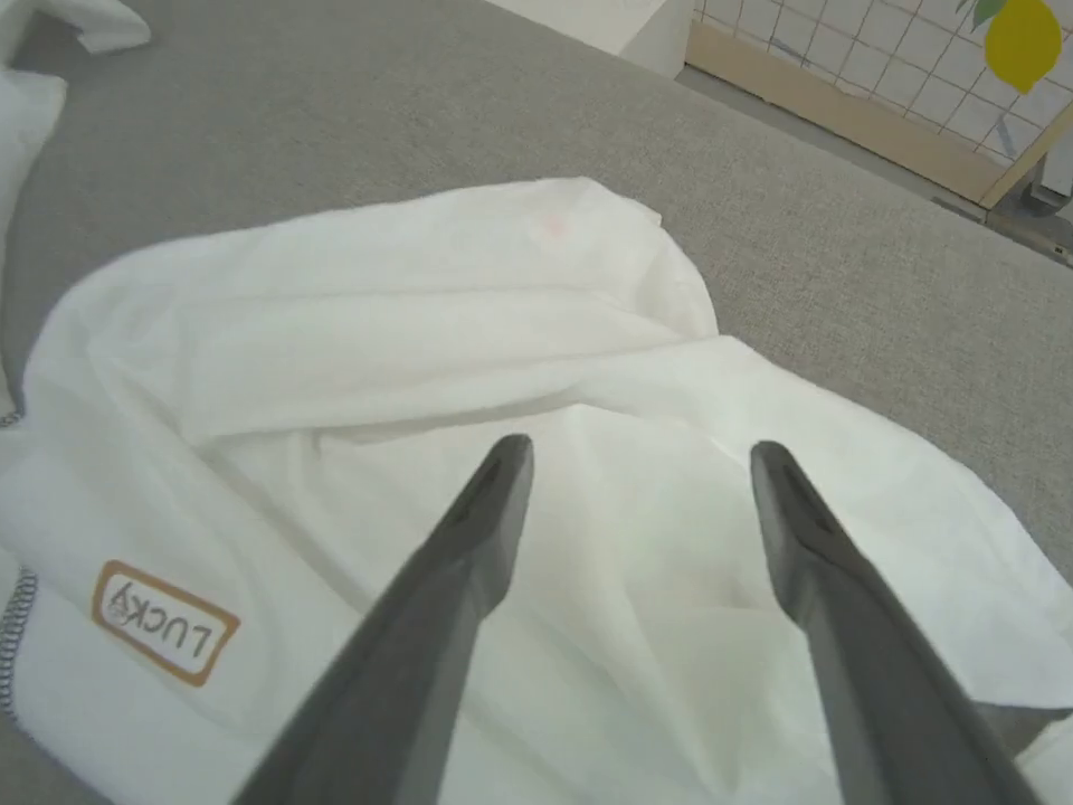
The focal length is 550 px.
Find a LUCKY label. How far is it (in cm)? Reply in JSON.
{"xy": [163, 623], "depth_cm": 16.5}
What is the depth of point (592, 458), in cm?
17.1
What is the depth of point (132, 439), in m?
0.18
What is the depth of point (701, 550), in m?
0.17
